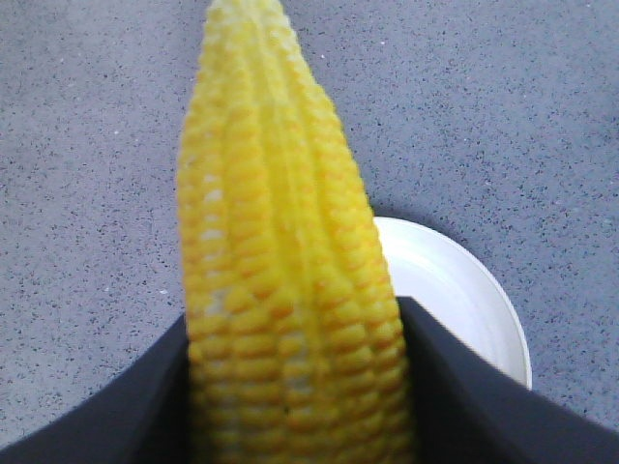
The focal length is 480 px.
Depth reading at the surface at (x=368, y=264) in centimeters? Just the number.
9.4

Distance from the surface at (x=438, y=69) to the surface at (x=346, y=203) in centimeters? Just the number.
35.3

Tell me the distance from the viewpoint to the surface at (x=79, y=63). [centimeters] Just the number.
40.8

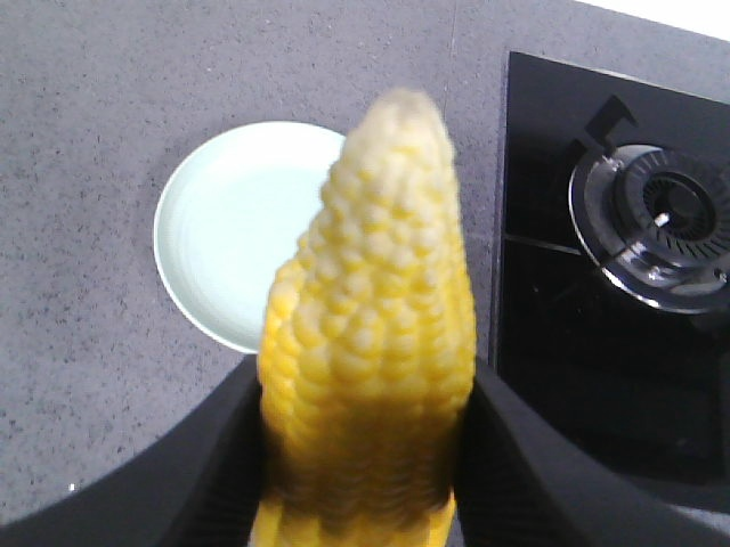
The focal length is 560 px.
Depth reading at the surface at (x=500, y=475) in centimeters? Just the number.
8.3

Distance from the surface at (x=47, y=429) to the surface at (x=350, y=277) in centimeters? Just the number.
36.0

Tell me the distance from the viewpoint to the surface at (x=26, y=255). [centimeters] Just the number.
40.9

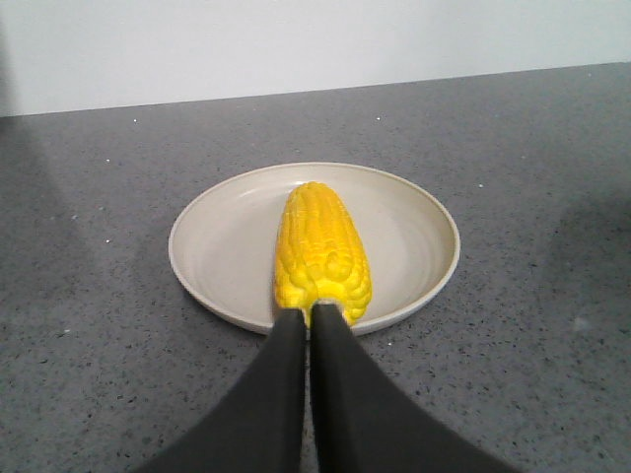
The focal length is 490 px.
Depth reading at the surface at (x=161, y=282) in centimeters? Just the number.
33.2

Distance from the surface at (x=292, y=105) to the surface at (x=478, y=157) in centimeters? Just the number.
24.1

Tell me the distance from the viewpoint to the surface at (x=323, y=342). [centimeters] Just the number.
9.6

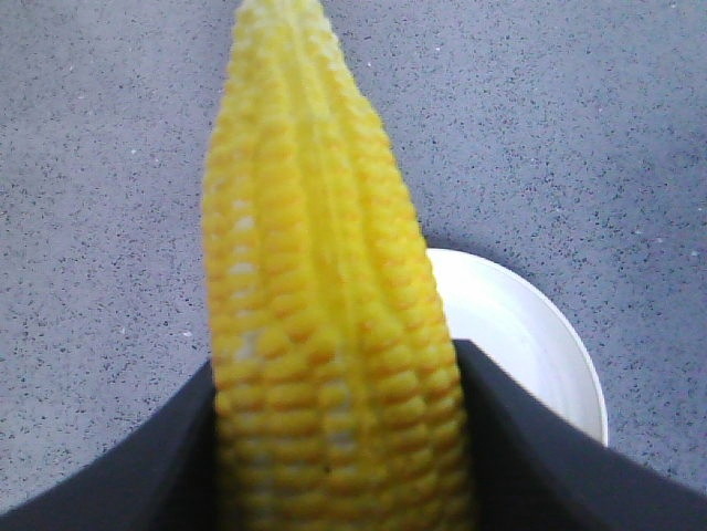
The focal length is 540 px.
Depth reading at the surface at (x=306, y=85) in centimeters? Just the number.
9.6

Distance from the surface at (x=198, y=151) to the surface at (x=306, y=85) in centimeters? Just the number.
31.3

Tell me the distance from the viewpoint to the surface at (x=304, y=241). [centimeters] Just the number.
8.9

